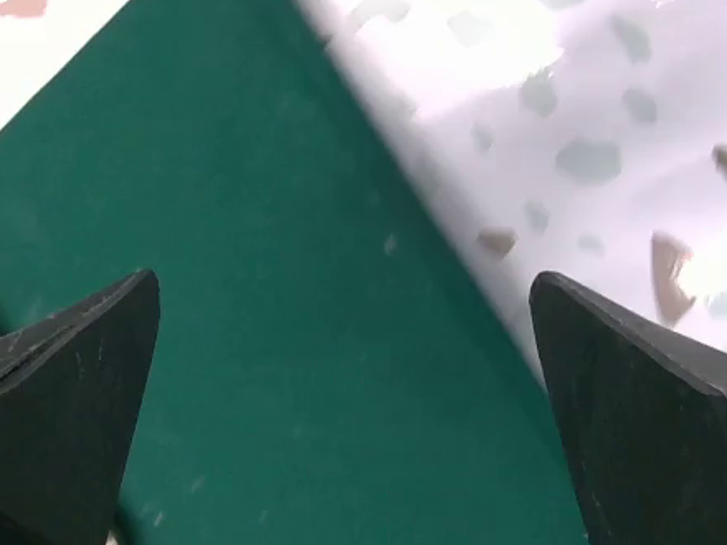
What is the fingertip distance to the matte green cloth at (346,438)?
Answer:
10.5 centimeters
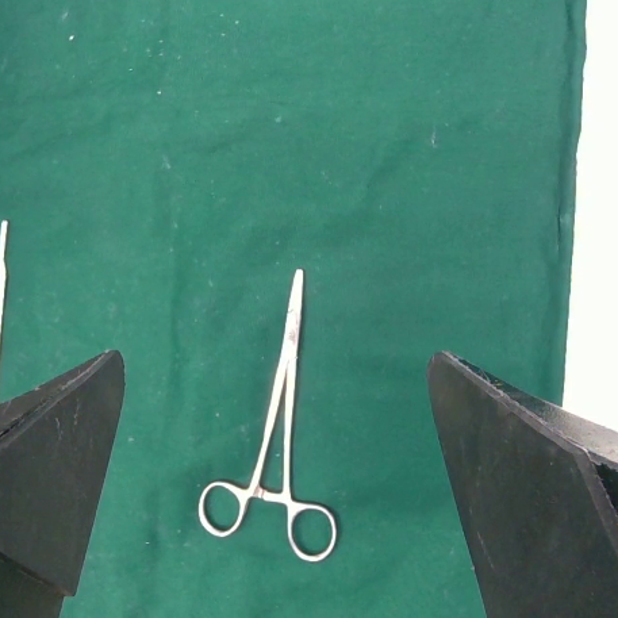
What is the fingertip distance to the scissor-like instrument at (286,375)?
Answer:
11.0 centimeters
